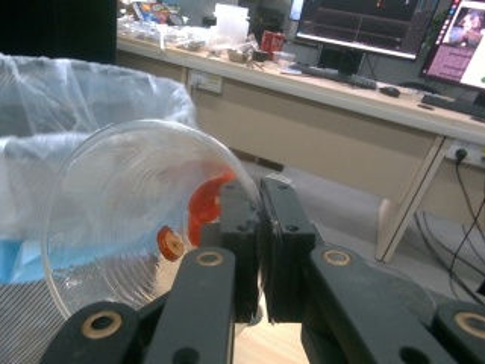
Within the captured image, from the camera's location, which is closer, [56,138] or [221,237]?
[221,237]

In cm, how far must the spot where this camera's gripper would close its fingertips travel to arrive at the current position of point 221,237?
3.4

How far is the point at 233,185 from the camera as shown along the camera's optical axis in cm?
11.1

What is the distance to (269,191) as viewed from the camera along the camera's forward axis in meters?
0.099

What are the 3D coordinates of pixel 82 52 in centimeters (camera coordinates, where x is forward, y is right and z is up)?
(128.7, -64.8, 52.5)

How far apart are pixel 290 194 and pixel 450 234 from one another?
7.584 ft

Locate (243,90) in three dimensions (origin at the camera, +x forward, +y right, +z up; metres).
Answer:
(1.598, 0.001, 0.444)

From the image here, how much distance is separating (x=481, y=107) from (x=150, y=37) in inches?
64.03

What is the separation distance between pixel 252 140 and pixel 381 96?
622 mm

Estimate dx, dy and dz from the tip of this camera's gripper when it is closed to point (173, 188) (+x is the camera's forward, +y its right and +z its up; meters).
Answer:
(0.048, -0.036, 0.005)

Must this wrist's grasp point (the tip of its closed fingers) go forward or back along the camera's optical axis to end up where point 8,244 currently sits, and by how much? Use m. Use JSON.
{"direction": "forward", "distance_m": 0.074}

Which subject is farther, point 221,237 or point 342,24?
point 342,24

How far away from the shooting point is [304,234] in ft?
0.253

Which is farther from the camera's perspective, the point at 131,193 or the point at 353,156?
the point at 353,156

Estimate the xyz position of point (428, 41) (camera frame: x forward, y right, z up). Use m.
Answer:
(1.663, 0.905, 0.687)

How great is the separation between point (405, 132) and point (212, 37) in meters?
1.082

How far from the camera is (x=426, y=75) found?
5.369 ft

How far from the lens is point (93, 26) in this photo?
128.0cm

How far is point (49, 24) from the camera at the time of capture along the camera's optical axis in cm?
112.4

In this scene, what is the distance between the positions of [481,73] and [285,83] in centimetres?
89.0

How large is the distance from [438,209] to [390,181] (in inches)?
9.27

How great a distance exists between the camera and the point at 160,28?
1.730m

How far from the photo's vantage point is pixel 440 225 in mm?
2102

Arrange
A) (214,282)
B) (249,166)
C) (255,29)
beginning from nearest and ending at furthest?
1. (214,282)
2. (255,29)
3. (249,166)

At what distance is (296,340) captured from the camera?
0.416 meters

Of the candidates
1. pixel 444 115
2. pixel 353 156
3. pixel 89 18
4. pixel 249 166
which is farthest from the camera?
pixel 249 166

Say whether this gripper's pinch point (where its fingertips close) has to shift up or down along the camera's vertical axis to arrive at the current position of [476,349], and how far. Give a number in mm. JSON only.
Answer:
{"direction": "down", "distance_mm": 16}
